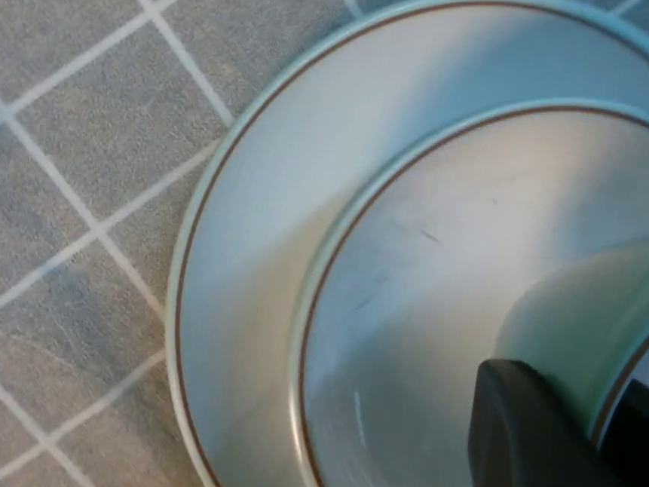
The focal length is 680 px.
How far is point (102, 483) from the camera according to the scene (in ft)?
0.618

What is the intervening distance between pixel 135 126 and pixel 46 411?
0.081m

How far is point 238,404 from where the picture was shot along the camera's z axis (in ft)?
0.586

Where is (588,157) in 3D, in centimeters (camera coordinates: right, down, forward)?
(7.1, -2.3, 19.0)

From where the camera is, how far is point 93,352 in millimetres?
183

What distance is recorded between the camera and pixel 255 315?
17.7cm

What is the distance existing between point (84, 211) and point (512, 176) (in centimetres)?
11.5

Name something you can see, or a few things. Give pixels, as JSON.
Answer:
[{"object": "cup", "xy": [591, 302]}]

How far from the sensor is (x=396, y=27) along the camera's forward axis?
176mm

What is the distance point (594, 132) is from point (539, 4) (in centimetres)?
3.7

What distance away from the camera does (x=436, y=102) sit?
0.184 metres

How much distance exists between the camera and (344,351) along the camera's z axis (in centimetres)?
18.1

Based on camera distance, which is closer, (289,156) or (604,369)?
(604,369)

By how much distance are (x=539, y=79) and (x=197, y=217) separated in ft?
0.330

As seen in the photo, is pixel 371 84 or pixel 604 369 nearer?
pixel 604 369

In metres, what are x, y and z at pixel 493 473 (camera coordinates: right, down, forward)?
(0.025, 0.035, 0.106)

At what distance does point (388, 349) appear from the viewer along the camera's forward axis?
0.604ft
